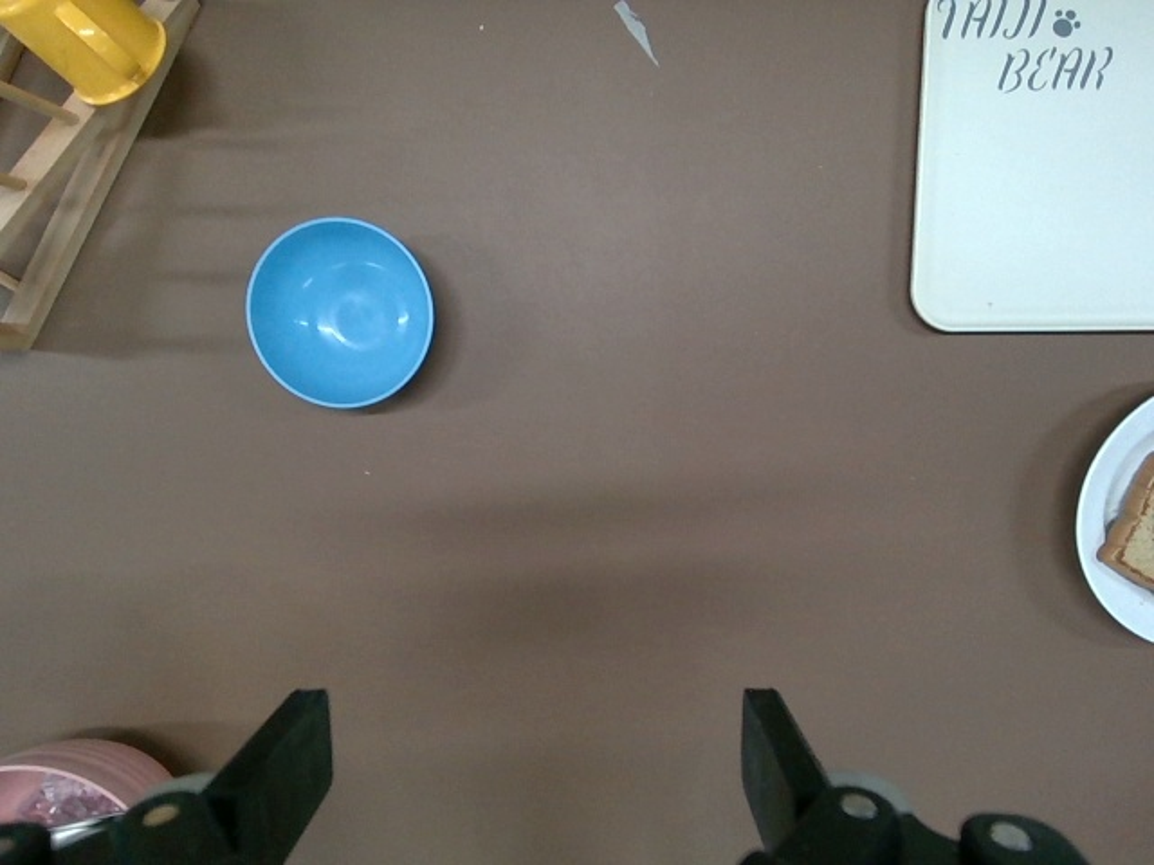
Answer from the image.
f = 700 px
| width of the blue bowl in scene | 129 mm |
| line length the blue bowl at pixel (338, 296) to the plate at pixel (1127, 602) | 660 mm |
